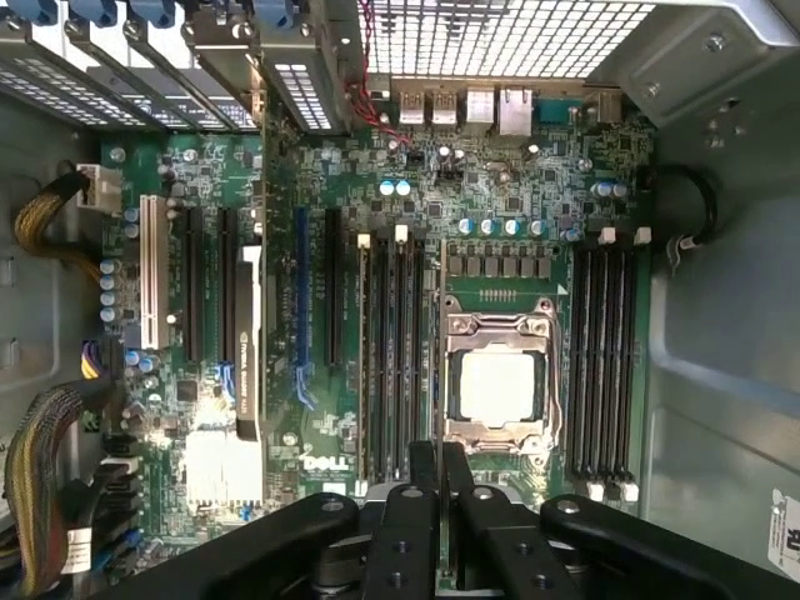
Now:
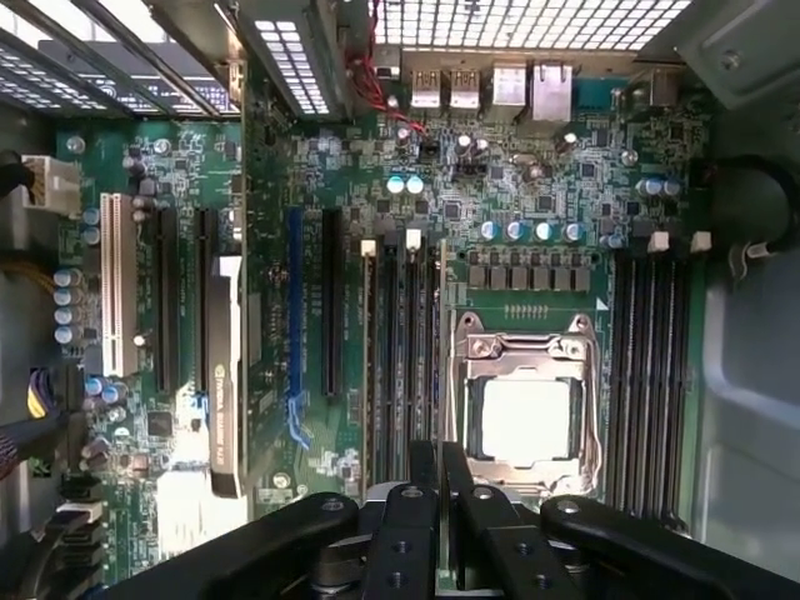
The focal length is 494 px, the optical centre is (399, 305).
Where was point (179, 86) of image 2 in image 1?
[205, 105]
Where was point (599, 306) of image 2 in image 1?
[560, 291]
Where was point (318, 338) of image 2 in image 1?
[321, 317]
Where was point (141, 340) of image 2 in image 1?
[173, 318]
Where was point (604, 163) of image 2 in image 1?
[563, 169]
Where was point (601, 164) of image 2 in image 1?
[561, 170]
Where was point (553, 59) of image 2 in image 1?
[515, 84]
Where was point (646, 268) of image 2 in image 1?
[600, 258]
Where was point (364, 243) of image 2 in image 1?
[360, 236]
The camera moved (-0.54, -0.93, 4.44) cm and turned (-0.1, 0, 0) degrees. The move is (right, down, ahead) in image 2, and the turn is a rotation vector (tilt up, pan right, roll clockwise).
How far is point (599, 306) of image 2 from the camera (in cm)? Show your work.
In image 1: (560, 291)
Lens distortion: small
With the camera's turn undone = (560, 291) rotated by (0.1, 0, 0) degrees = (560, 290)
Parallax in x = 560 − 599 = -39 px
Pixels from centre = 560 − 399 = 161 px
Depth = (focal length × move right − pixels from centre × move ahead) ÷ parallax = (494 × (-0.54) − 161 × 4.44) ÷ (-39) = (-266.76 − 714.84) ÷ (-39) = -981.6 ÷ (-39) = 25.2 cm
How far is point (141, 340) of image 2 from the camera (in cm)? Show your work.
In image 1: (173, 318)
Lens distortion: small
With the camera's turn undone = (173, 318) rotated by (0.1, 0, 0) degrees = (173, 317)
Parallax in x = 173 − 141 = 32 px
Pixels from centre = 173 − 399 = -226 px
Depth = (focal length × move right − pixels from centre × move ahead) ÷ parallax = (494 × (-0.54) − (-226) × 4.44) ÷ 32 = (-266.76 − (-1003.44)) ÷ 32 = 736.68 ÷ 32 = 23.0 cm
